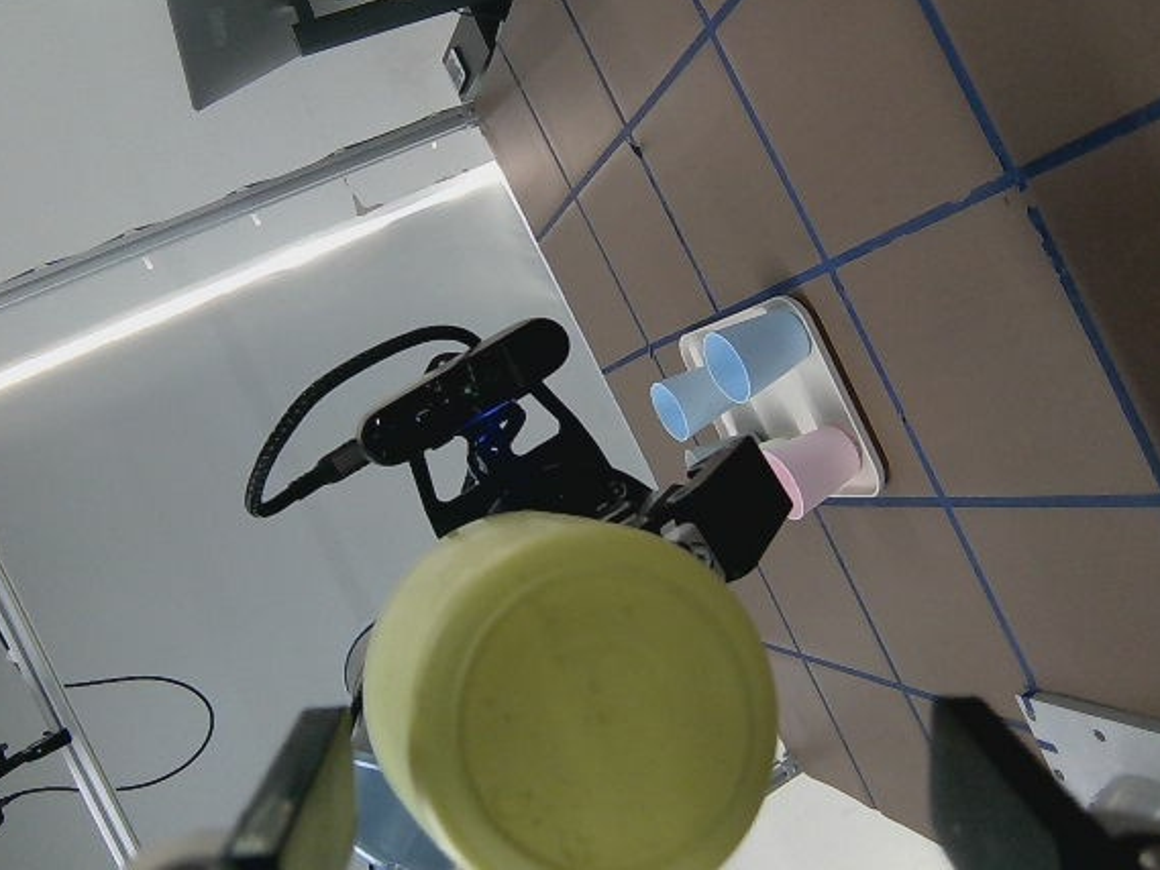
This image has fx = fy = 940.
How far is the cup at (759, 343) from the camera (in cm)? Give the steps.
Real size ~ 10.5 cm
Endpoints: (712, 378), (798, 316)
Apparent size = sqrt((798 - 712)**2 + (378 - 316)**2) = 106 px
Distance = focal length * real size / apparent size = 940 * 10.5 / 106 = 93.1 cm
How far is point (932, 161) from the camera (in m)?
0.682
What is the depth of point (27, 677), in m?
1.184
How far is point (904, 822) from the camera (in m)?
1.281
